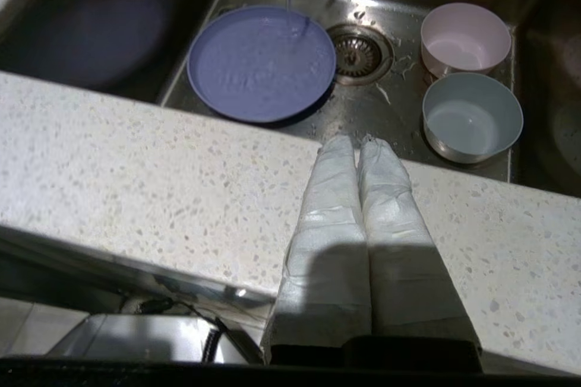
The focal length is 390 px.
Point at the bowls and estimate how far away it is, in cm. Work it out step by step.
Location: (472, 116)
Edge pixels: (422, 118), (523, 118)
Apparent size = 523 - 422 = 101 px
Actual size ≈ 12.2 cm
Depth = focal length * actual size / apparent size = 390 * 12.2 / 101 = 47.1 cm
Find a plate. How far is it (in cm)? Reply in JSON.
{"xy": [261, 62], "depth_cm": 54.4}
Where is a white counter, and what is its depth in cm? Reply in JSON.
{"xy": [114, 174], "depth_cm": 24.1}
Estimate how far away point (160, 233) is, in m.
0.23
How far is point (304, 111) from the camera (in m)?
0.53
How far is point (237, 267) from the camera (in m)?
0.22
